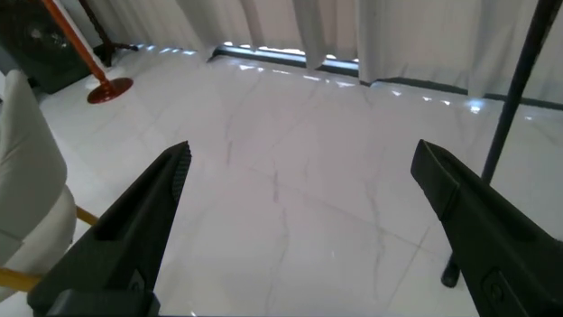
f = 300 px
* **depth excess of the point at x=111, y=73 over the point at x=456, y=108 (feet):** 4
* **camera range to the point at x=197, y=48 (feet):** 8
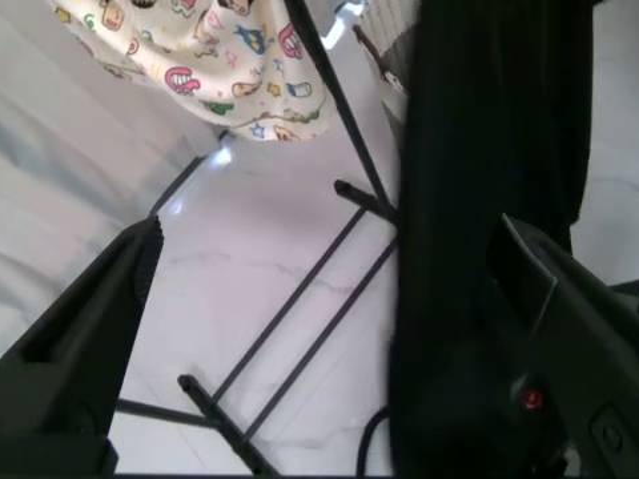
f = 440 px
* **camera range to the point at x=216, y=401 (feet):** 4
